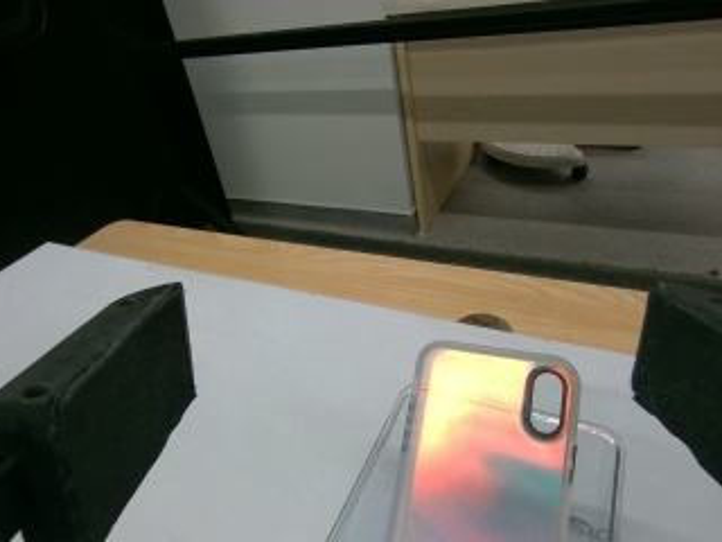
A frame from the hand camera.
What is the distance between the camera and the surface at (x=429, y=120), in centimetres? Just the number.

142.0

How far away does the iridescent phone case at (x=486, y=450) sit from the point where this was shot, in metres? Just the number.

0.212

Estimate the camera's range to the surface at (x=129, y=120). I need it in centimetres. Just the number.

150.4

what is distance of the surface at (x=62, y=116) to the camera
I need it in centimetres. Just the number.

135.0

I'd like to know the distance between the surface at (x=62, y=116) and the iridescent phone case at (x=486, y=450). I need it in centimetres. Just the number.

152.2

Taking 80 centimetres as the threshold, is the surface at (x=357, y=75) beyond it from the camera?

Yes.

